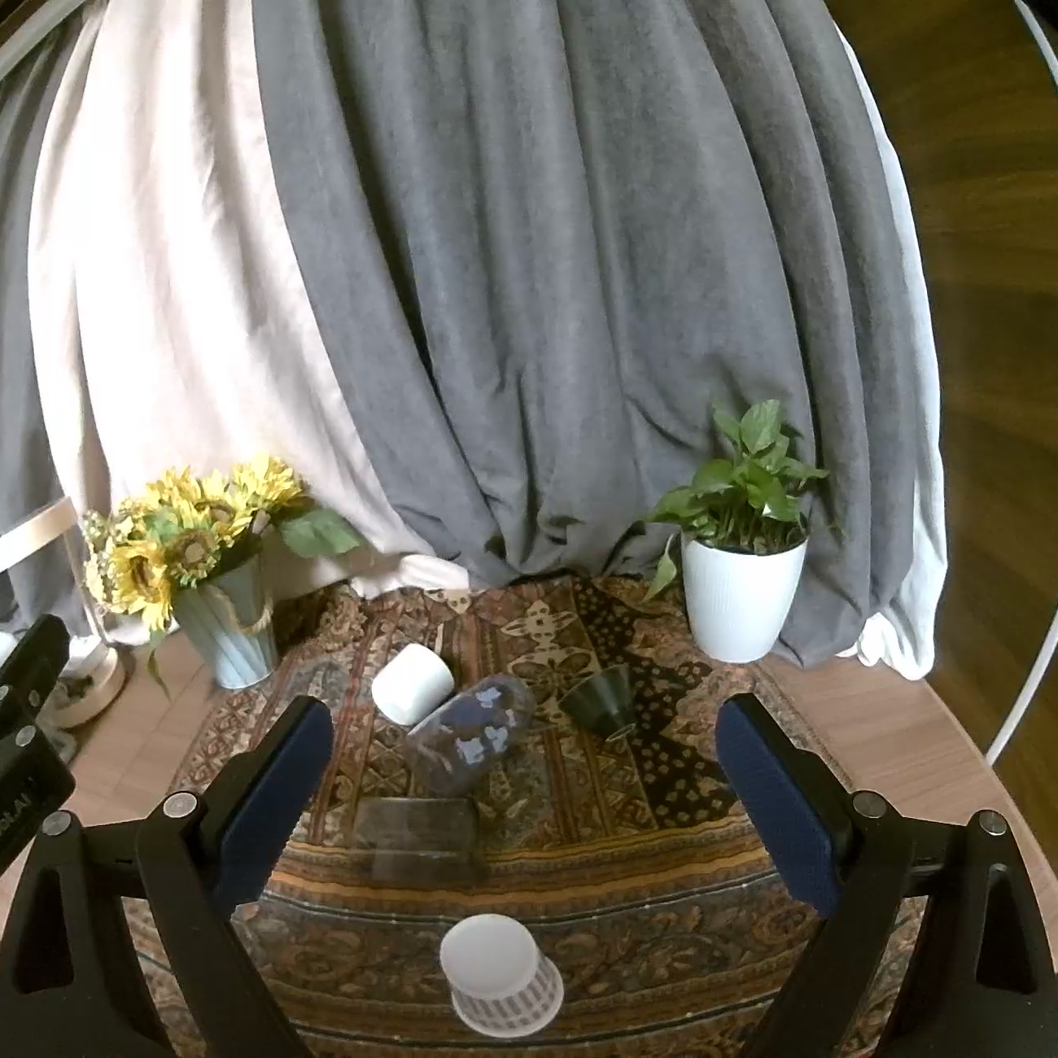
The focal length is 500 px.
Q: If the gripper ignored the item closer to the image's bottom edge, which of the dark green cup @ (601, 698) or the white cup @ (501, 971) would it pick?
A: the dark green cup
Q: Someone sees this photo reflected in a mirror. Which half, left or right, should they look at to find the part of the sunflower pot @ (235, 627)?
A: right
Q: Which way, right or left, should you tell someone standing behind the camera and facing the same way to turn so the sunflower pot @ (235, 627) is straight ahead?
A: left
